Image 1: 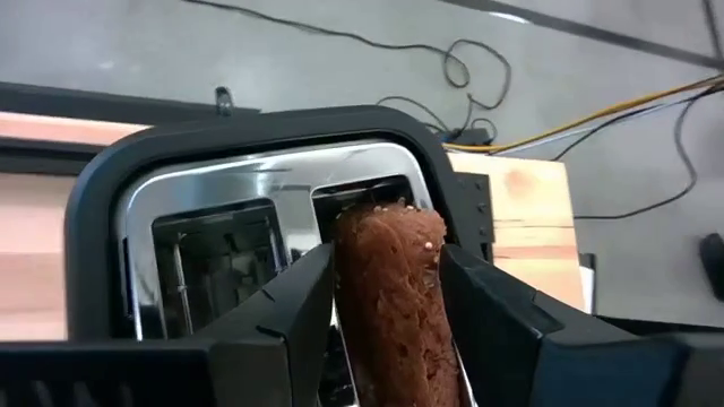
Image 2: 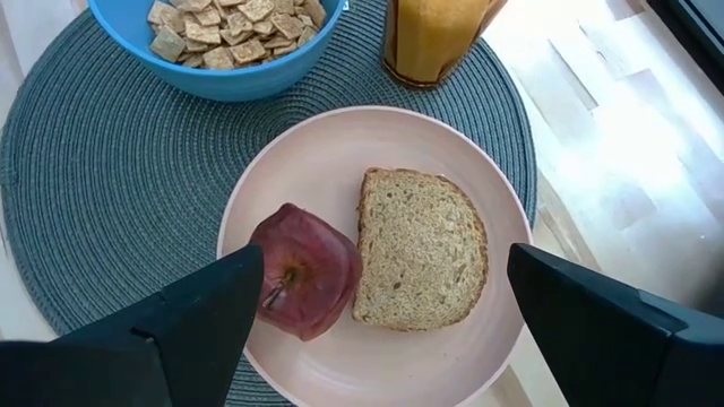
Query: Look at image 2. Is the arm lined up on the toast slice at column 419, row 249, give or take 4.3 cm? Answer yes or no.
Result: No.
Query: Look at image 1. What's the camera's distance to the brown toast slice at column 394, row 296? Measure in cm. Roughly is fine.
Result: From where the picture was taken, the brown toast slice at column 394, row 296 is about 11 cm away.
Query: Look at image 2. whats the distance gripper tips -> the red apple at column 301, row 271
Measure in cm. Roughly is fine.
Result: The red apple at column 301, row 271 is located 7 cm from the end effector's fingertips.
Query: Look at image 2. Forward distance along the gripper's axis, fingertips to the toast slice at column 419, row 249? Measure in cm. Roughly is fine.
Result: The toast slice at column 419, row 249 lies ahead of the gripper tips, along the gripper axis, by 11 cm.
